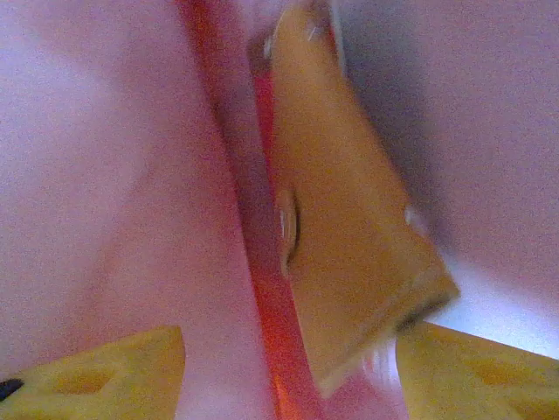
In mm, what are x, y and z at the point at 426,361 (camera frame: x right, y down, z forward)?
(32, 32, 74)

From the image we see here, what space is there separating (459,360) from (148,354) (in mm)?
64

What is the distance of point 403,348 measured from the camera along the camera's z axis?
87 millimetres

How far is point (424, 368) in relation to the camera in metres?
0.07

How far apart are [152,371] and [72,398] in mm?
17

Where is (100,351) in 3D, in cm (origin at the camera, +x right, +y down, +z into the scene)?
(-3.9, 3.0, 7.5)

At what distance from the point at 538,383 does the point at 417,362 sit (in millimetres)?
24

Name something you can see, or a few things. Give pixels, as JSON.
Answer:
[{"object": "red strip", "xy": [262, 262]}]

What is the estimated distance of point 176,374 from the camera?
0.09 metres

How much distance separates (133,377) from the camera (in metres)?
0.07

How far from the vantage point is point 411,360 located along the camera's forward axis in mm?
82

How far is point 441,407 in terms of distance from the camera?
0.07 metres

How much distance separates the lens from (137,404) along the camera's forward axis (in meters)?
0.07

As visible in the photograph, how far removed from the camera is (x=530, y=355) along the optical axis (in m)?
0.07
